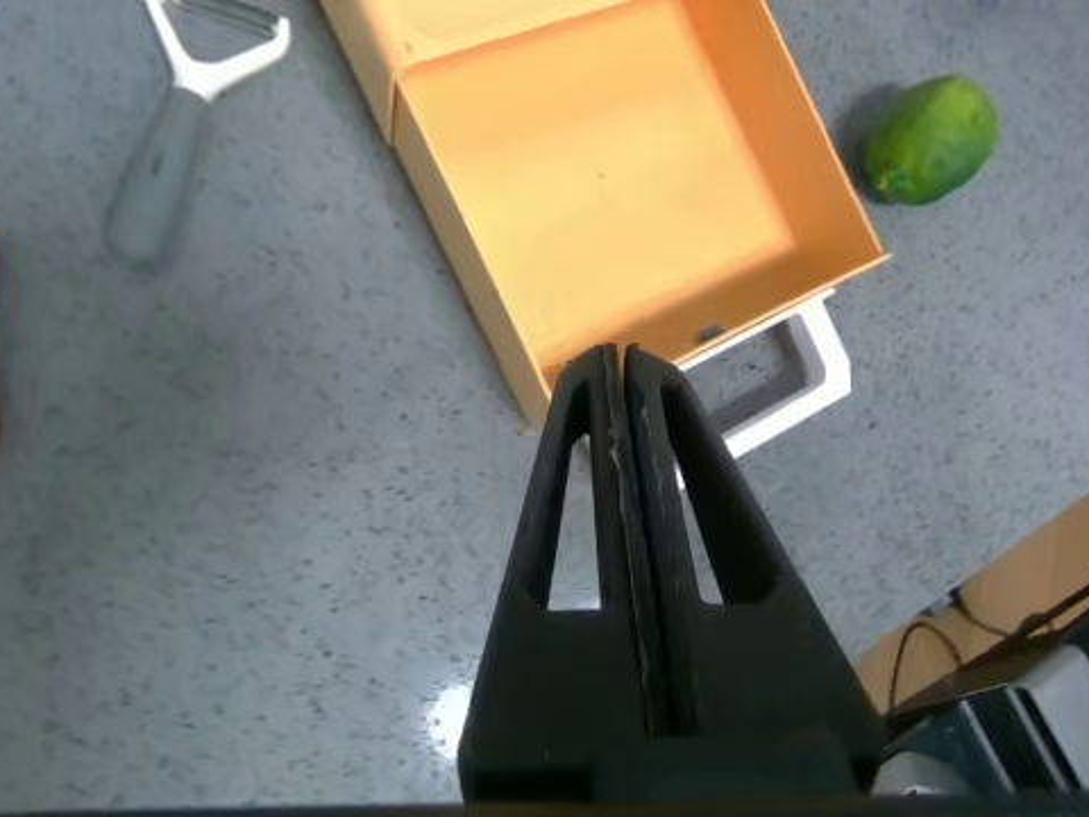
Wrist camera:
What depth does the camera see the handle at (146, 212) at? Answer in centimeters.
32.6 centimeters
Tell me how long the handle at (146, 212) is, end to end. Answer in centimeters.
8.5 centimeters
